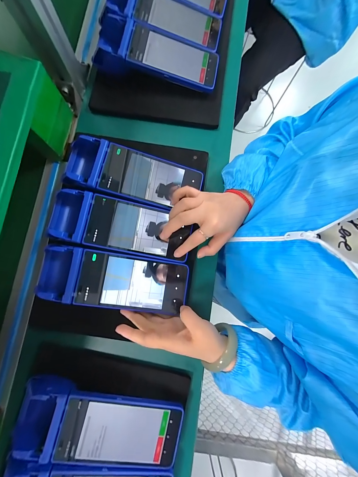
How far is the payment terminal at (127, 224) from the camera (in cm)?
31.2
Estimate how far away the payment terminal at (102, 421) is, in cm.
27.4
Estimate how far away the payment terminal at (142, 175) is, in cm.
32.5
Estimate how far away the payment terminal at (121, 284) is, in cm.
30.2
